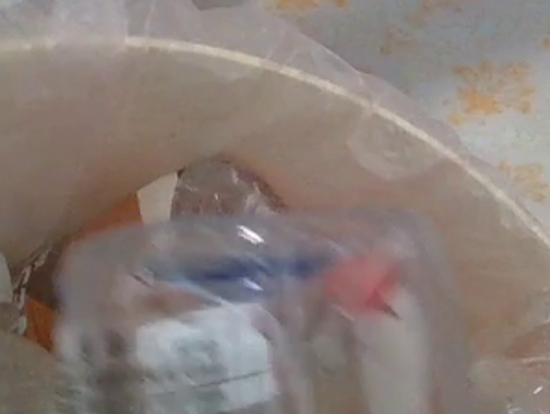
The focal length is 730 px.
- the depth at the spot at (233,54)?
- About 17.4 centimeters.
- Distance of the spot at (495,219) from the lens?
- About 20.2 centimeters.
- Give me the range from the camera to the spot at (48,244).
- About 20.9 centimeters.
